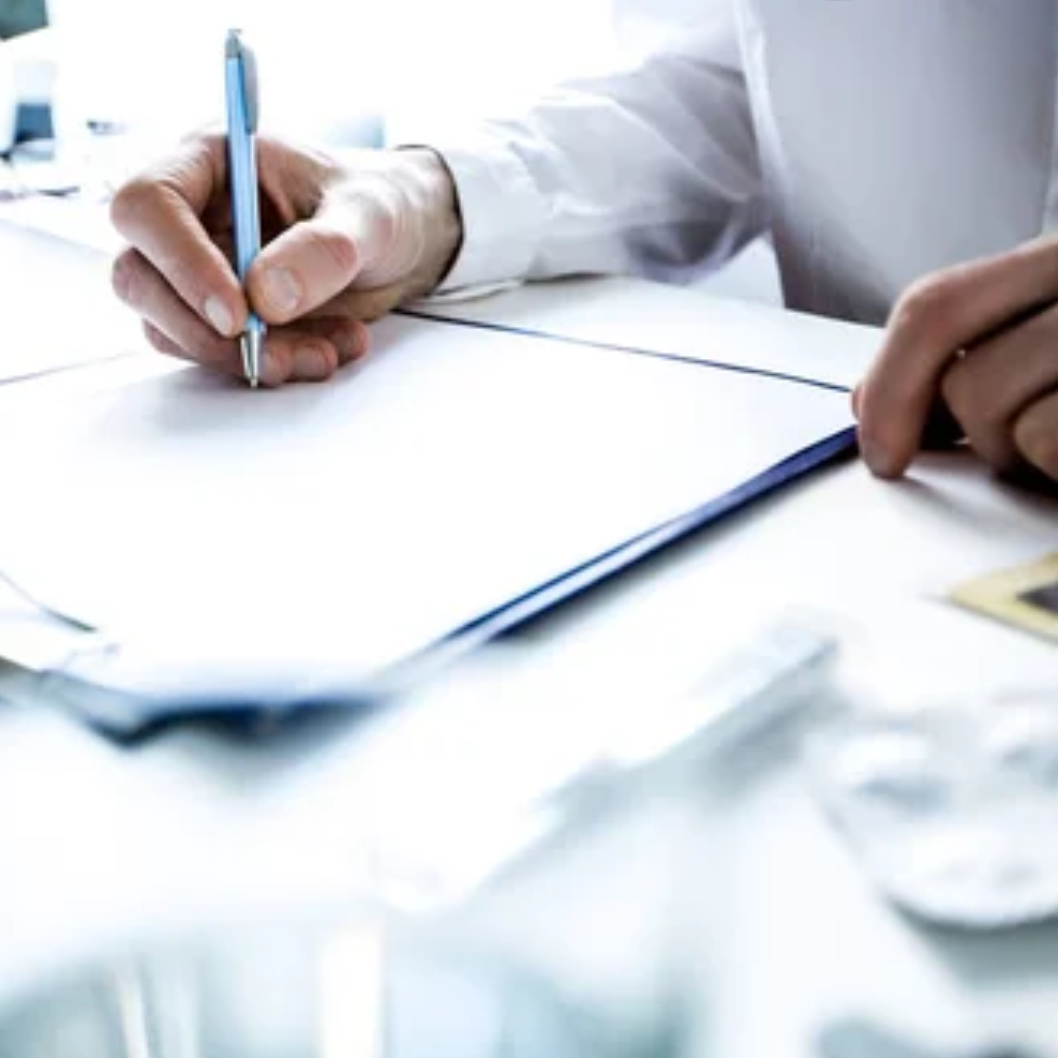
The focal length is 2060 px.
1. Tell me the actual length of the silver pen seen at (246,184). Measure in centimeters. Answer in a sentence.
The longest side of the silver pen seen at (246,184) is approximately 13.3 centimeters.
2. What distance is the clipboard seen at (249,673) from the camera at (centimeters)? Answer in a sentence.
The camera sees the clipboard seen at (249,673) at a depth of 53.7 centimeters.
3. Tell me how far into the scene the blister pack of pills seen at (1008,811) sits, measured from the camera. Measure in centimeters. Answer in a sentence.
Measured from the camera, the blister pack of pills seen at (1008,811) is 47.4 centimeters away.
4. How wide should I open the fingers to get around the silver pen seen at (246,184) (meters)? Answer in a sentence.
To fit around the silver pen seen at (246,184), the fingers should spread 0.008 meters.
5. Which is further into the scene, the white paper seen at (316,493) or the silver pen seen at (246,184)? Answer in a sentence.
Of the white paper seen at (316,493) and the silver pen seen at (246,184), the more distant from the viewpoint is the silver pen.
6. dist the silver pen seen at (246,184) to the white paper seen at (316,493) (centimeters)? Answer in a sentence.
The actual distance between the silver pen seen at (246,184) and the white paper seen at (316,493) is close to 17.1 centimeters.
